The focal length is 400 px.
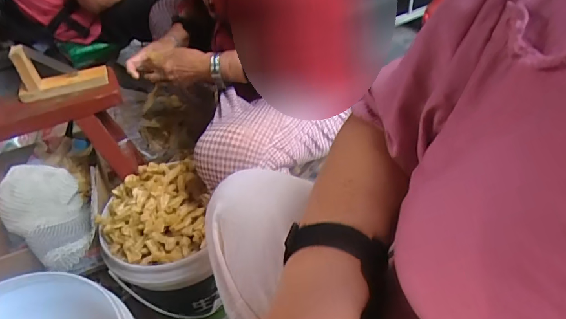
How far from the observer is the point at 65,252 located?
66.3cm

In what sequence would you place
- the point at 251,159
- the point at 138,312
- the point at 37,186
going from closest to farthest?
the point at 251,159
the point at 37,186
the point at 138,312

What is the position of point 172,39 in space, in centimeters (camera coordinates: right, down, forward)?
(-25.0, -27.3, 90.6)

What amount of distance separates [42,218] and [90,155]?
292 mm

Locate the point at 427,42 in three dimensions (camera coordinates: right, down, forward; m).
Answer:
(0.099, -0.081, 0.275)

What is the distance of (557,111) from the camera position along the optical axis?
197 mm

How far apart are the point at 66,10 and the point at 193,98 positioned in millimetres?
460

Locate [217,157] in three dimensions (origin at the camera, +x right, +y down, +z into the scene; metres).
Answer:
(-0.102, -0.003, 0.624)

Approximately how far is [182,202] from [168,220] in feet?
0.154

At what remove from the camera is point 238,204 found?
1.567 ft

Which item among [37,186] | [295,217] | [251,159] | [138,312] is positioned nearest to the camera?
[295,217]

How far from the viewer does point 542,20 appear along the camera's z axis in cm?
20.5

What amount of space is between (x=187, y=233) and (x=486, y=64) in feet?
1.877

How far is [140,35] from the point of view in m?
1.290

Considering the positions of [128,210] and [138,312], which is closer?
[128,210]

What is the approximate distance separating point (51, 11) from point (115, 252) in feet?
2.891

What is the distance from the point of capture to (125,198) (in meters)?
0.761

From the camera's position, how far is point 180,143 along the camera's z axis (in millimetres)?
1205

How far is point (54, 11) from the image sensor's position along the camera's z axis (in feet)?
3.915

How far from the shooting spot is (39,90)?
0.757m

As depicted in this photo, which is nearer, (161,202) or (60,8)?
(161,202)

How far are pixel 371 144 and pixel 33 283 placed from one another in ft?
1.624

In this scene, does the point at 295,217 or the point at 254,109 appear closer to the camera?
the point at 295,217
